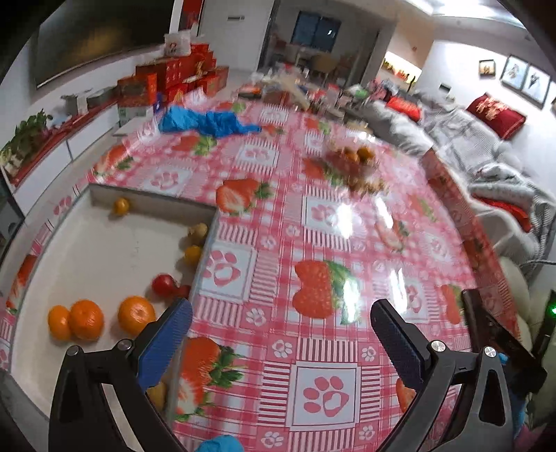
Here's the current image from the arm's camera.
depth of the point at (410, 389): 17.2 cm
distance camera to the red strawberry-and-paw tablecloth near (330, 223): 31.1 cm
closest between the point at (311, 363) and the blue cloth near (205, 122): The point at (311, 363)
